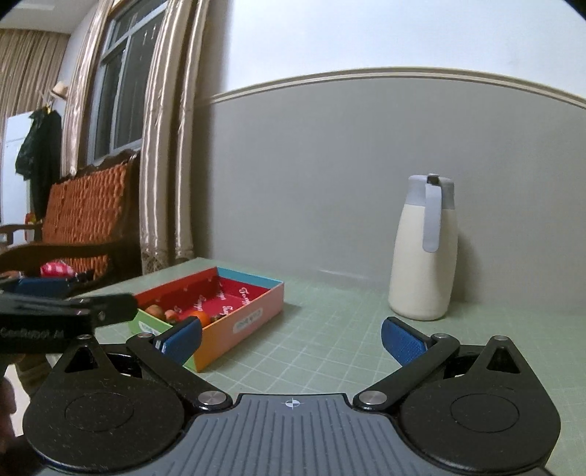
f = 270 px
Input: Estimate how far the point at [310, 167] lies from the point at [312, 458] in the physical scene. Measure in centimeters. Tell me briefly.
Output: Close to 69.3 centimeters.
Input: Please give distance of the point at [485, 306] from the point at [328, 129]. Measure in centimeters. Tell me briefly.
Output: Estimated: 57.2 centimeters.
Input: Would the point at [308, 107] be more than 100 centimeters from the camera in this shot? Reply YES or NO.
Output: NO.
Input: What is the Euclidean distance between the point at [308, 107] and the point at [76, 130] in centimeters? Tell me briefly.
Output: Just about 187.6 centimeters.
Input: The point at [328, 129] vs the point at [485, 306], which is nearer the lens? Answer in a sentence.
Output: The point at [485, 306] is closer.
Input: nearer the camera? the point at [76, 130] or the point at [310, 167]
Answer in a sentence.
Output: The point at [310, 167] sits closer.
Input: Guess how far the point at [370, 72] is from the lens. Measure in centimeters. Answer in a sentence.
Output: Its depth is about 55.7 centimeters.
